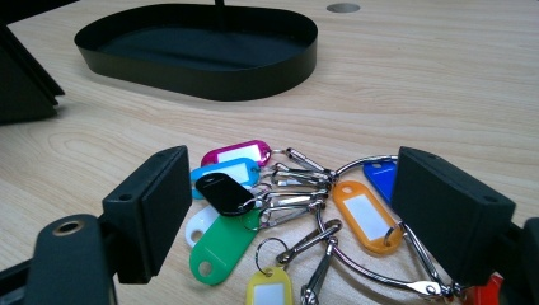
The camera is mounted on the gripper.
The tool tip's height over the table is 52mm.
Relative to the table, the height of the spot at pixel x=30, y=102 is 18mm.
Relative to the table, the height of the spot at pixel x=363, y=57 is 0mm.
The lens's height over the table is 135mm.
